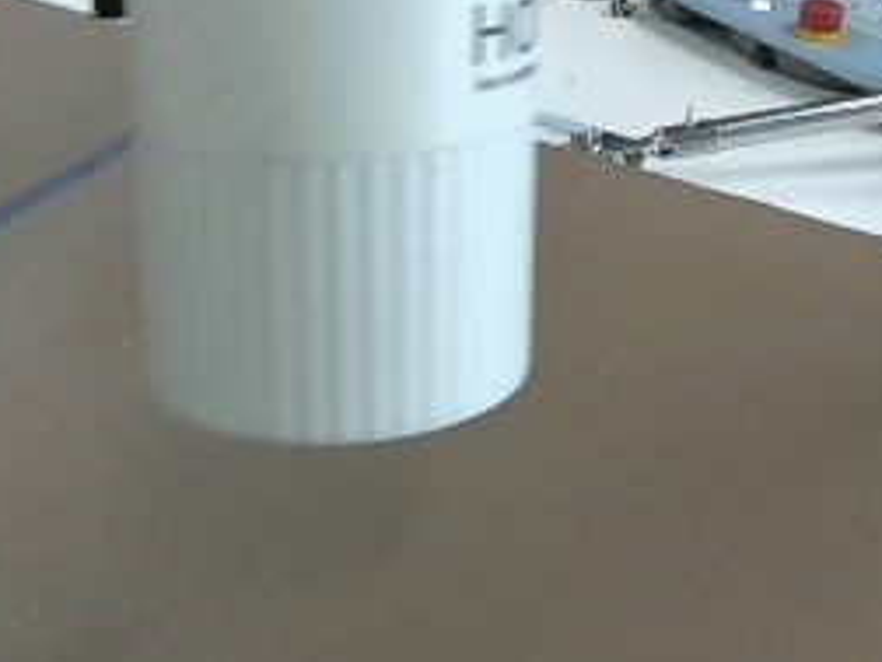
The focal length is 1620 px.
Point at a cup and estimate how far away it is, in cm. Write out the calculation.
Pixel: (330, 50)
Opposite edges: (134, 171), (533, 171)
Size in the image = 533 - 134 = 399 px
Physical size ~ 6.1 cm
Distance from the camera = focal length * physical size / size in the image = 1620 * 6.1 / 399 = 24.8 cm
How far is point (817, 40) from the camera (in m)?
1.01
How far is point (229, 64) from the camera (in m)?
0.23
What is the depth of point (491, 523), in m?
0.46
